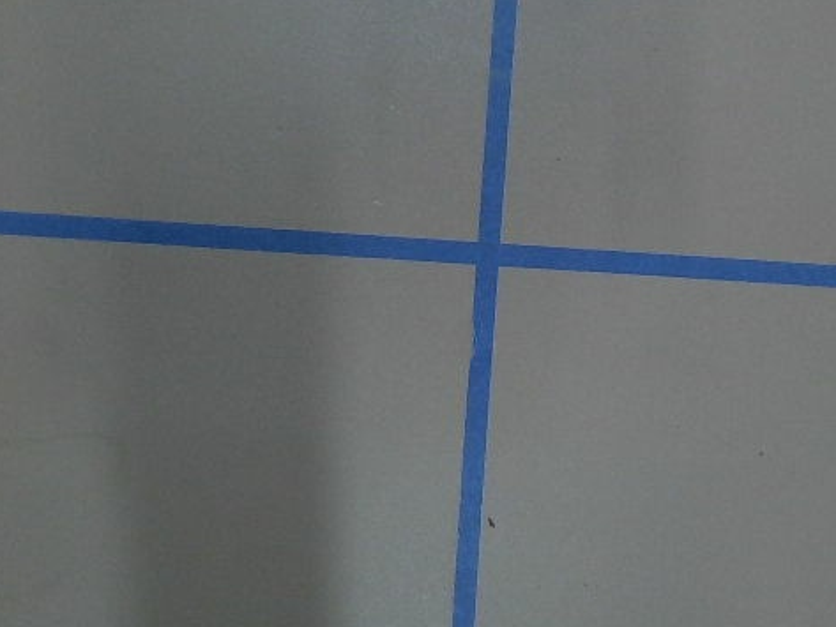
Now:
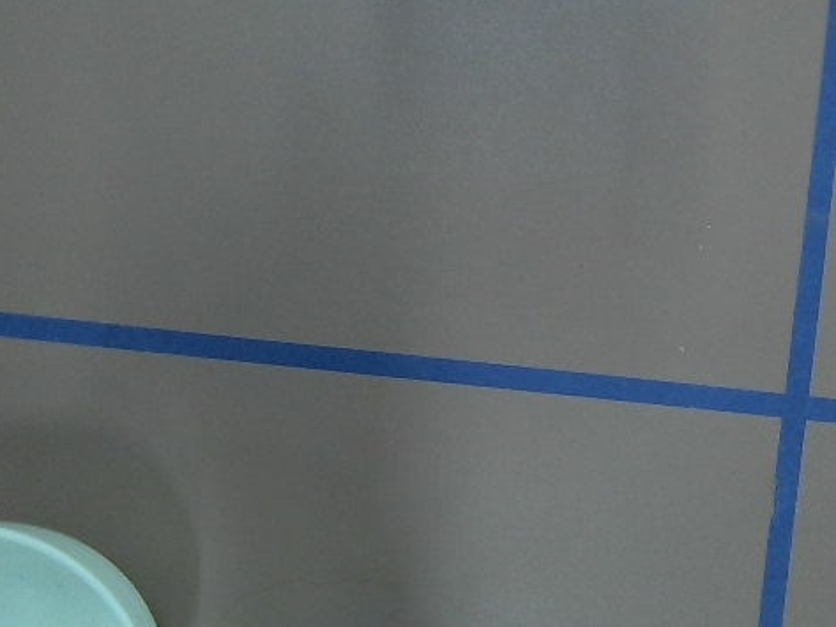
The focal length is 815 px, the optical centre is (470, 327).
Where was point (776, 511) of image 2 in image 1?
[474, 352]
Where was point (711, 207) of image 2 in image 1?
[399, 67]
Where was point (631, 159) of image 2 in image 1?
[321, 24]
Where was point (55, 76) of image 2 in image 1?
out of view
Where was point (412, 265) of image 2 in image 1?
[115, 132]
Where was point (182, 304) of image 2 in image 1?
out of view
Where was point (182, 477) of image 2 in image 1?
out of view
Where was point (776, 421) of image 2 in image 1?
[471, 267]
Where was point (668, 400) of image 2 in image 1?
[368, 252]
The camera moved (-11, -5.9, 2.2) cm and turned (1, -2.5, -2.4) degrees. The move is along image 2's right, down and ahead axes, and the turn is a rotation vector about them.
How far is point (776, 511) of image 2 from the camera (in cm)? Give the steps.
In image 1: (474, 352)
Lens distortion: small
Without the rotation = (474, 352) rotated by (-1, 2.5, 2.4) degrees = (508, 367)
Disparity in x = 508 - 776 = -268 px
Pixels from centre = 508 - 470 = 38 px
Depth = (focal length × move right - pixels from centre × move ahead) / disparity = (815 × (-11) - 38 × 2.2) / (-268) = (-8965 - 83.6) / (-268) = -9048.6 / (-268) = 33.8 cm
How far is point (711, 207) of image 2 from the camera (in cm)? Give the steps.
In image 1: (399, 67)
Lens distortion: small
Without the rotation = (399, 67) rotated by (-1, 2.5, 2.4) degrees = (446, 81)
Disparity in x = 446 - 711 = -265 px
Pixels from centre = 446 - 470 = -24 px
Depth = (focal length × move right - pixels from centre × move ahead) / disparity = (815 × (-11) - (-24) × 2.2) / (-265) = (-8965 - (-52.8)) / (-265) = -8912.2 / (-265) = 33.6 cm
